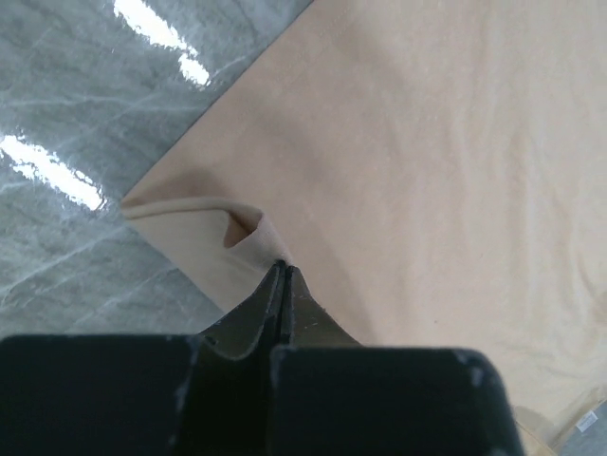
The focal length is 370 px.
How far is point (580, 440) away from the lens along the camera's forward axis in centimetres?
55.5

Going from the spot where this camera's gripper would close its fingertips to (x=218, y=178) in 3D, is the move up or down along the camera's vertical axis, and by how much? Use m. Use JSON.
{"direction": "up", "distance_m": 0.048}

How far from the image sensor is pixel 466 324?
13.75 inches

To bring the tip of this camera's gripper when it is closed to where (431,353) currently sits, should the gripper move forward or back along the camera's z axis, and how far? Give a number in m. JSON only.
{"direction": "back", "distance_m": 0.116}

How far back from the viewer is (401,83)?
235 millimetres

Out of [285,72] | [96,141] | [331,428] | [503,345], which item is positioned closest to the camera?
[331,428]

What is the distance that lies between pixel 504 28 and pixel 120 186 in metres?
0.26

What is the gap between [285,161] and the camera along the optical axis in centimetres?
22.6

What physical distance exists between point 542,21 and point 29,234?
1.145 feet

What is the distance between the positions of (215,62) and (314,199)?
0.327 feet

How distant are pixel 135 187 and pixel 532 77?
285mm

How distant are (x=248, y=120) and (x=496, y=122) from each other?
0.19m

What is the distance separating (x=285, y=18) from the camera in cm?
19.7

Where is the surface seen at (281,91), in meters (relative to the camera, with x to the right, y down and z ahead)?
(-0.012, -0.078, 0.210)

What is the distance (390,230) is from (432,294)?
0.274ft

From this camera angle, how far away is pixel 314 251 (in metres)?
0.26

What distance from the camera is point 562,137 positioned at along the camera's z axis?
30.5 cm

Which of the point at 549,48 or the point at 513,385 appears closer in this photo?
the point at 549,48

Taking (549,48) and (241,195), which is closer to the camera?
(241,195)

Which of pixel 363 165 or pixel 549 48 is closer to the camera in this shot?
pixel 363 165

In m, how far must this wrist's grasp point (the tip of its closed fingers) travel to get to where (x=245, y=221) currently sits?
0.06

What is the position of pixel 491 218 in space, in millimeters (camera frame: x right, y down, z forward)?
(159, -10, 310)

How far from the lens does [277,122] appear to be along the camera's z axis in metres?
0.22

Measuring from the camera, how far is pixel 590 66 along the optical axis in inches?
11.34

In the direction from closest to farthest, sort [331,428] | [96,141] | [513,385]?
[331,428] < [96,141] < [513,385]

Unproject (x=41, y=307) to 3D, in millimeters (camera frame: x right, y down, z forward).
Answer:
(-147, 43, 207)

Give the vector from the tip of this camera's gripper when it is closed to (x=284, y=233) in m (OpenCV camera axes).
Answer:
(-0.006, -0.016, 0.095)
